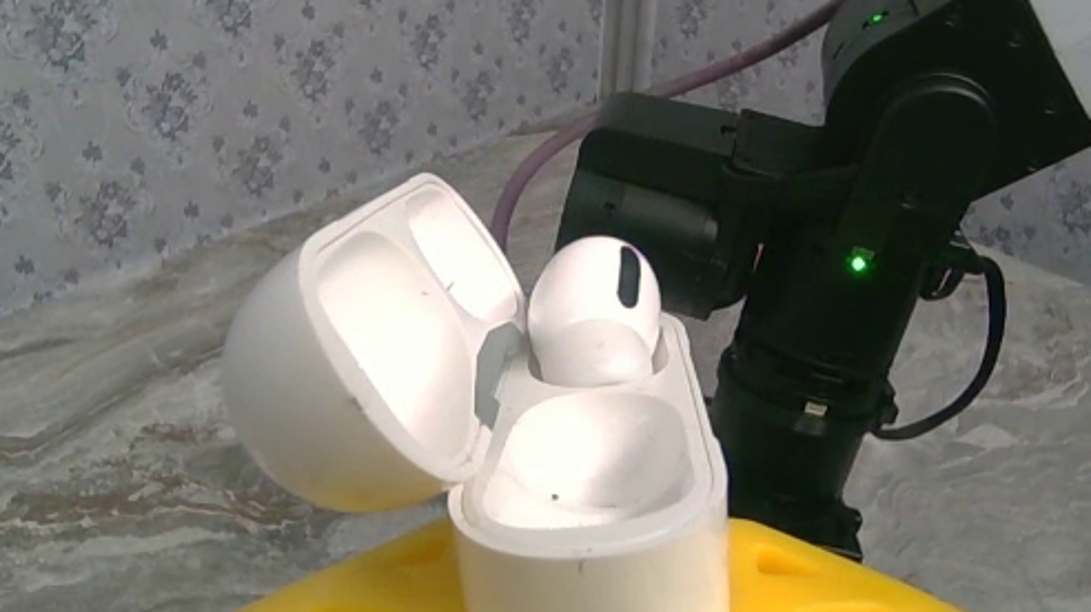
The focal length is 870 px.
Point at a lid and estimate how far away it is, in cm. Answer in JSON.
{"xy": [366, 347], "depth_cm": 6.2}
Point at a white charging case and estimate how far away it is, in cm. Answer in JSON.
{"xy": [590, 579], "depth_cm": 5.8}
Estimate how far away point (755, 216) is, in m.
0.289
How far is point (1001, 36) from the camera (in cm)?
23.1
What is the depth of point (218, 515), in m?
0.424
